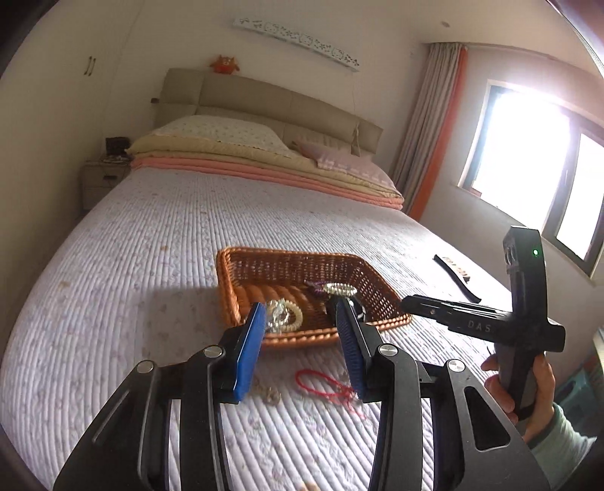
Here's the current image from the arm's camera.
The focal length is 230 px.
From the camera, how far is point x=241, y=97? Answer: 53.3 inches
From the camera, how far is point x=273, y=284? Answer: 15.7 inches
From the camera, how far is the white quilted cover at pixel x=132, y=283? Answer: 11.5 inches
From the camera, how far is the black strap at pixel x=457, y=278? Answer: 28.4 inches
From the camera, how far is the brown wicker basket at pixel x=302, y=261? Answer: 16.3 inches
From the camera, how far is point x=251, y=92? Answer: 53.6 inches
Point x=359, y=57 — depth? Answer: 61.1 inches
How far from the camera would you say point x=173, y=80 is? Answer: 43.2 inches
